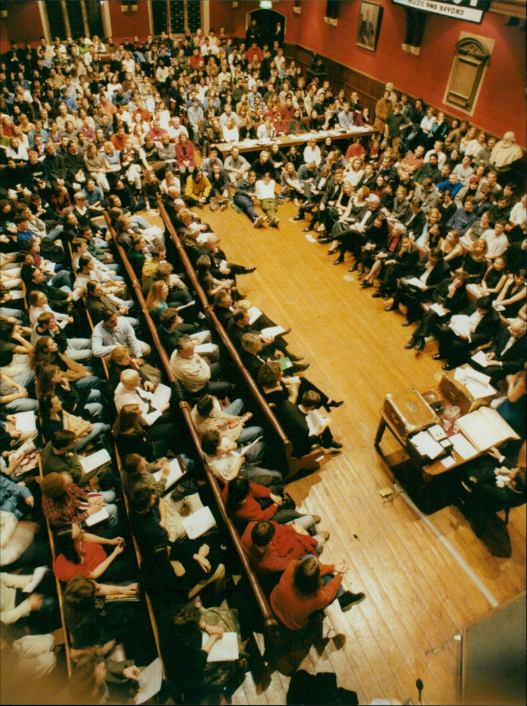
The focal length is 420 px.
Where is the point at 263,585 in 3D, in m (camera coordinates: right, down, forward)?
(0.00, 1.51, 2.70)

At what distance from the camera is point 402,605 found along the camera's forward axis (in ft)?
9.57

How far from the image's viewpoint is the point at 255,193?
7.58 meters

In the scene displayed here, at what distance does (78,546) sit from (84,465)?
29.3 inches

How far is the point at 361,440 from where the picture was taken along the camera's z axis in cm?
395

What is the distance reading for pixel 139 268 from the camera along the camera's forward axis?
512cm

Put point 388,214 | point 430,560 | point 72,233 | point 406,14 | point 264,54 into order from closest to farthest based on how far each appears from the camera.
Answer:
point 430,560 → point 72,233 → point 388,214 → point 406,14 → point 264,54

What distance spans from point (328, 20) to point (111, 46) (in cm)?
720

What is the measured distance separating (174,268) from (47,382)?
3.05m

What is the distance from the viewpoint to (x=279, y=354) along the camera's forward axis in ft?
15.5

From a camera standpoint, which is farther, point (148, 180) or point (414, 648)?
point (148, 180)

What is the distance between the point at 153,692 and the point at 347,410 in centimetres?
273

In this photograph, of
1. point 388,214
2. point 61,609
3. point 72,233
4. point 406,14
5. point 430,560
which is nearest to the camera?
point 61,609

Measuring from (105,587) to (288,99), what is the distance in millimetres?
10849

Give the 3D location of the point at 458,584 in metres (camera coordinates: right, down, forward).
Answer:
(1.40, 1.67, 2.99)

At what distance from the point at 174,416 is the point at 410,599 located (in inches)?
88.9

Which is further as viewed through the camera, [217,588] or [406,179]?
[406,179]

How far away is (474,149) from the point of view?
6.94 meters

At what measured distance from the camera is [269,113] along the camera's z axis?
10172 mm

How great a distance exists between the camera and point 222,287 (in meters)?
4.90

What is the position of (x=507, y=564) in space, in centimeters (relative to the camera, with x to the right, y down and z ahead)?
(175, 152, 298)

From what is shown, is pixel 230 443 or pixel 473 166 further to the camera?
pixel 473 166

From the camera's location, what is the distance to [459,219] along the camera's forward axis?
19.2 ft
